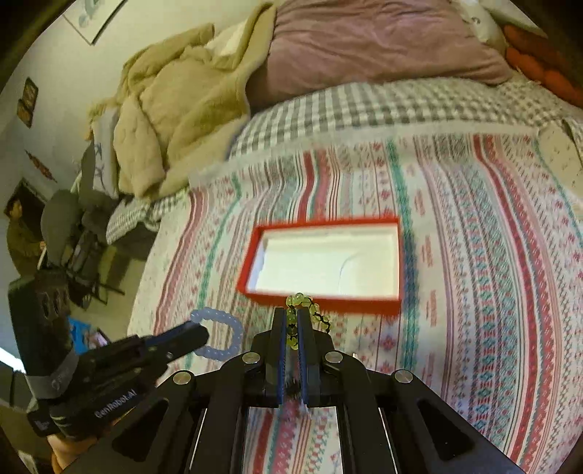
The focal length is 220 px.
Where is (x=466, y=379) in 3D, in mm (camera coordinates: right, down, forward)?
(173, 123, 147)

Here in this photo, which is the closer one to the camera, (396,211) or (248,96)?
(396,211)

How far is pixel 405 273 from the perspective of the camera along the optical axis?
234mm

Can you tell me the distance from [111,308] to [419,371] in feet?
5.802

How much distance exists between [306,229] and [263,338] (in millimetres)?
188

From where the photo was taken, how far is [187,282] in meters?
0.378

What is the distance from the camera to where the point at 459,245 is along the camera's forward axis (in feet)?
0.695

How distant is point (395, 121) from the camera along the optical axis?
315mm

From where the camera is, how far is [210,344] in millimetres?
295

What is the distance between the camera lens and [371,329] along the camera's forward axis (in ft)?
0.725

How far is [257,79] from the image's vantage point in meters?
0.471

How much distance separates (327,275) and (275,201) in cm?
18.7

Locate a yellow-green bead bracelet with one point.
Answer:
[302, 302]

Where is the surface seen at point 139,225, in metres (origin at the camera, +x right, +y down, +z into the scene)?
(-0.583, -0.118, 0.704)

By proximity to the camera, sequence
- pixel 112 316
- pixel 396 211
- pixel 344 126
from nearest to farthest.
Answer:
pixel 396 211, pixel 344 126, pixel 112 316

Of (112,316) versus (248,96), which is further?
(112,316)

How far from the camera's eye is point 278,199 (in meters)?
0.373

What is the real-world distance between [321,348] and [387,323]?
6.28 inches
